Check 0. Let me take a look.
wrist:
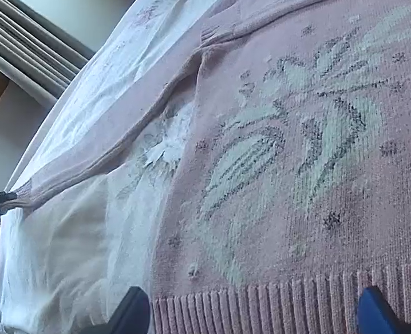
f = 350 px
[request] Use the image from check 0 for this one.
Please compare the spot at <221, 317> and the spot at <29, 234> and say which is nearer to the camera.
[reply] spot at <221, 317>
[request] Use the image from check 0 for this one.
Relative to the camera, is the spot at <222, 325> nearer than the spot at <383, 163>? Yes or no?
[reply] No.
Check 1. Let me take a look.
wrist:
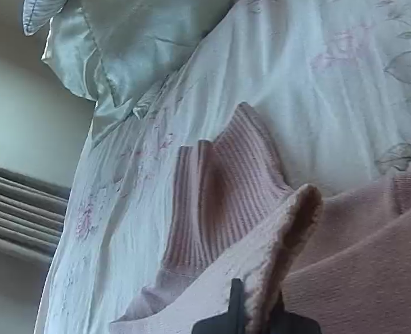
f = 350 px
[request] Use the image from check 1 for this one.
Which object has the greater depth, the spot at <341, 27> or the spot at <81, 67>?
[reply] spot at <81, 67>
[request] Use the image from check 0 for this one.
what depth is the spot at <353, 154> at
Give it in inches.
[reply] 8.8
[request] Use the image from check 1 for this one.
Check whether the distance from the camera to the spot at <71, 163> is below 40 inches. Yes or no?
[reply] No.
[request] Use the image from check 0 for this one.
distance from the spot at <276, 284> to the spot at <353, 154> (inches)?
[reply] 4.1
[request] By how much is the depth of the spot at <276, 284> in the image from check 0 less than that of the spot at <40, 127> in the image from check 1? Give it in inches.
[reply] 58.9
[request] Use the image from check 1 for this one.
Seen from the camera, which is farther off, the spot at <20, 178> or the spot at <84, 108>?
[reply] spot at <84, 108>
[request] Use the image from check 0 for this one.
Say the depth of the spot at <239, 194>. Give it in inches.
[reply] 11.1
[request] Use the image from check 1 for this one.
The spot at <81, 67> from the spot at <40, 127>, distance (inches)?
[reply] 37.6
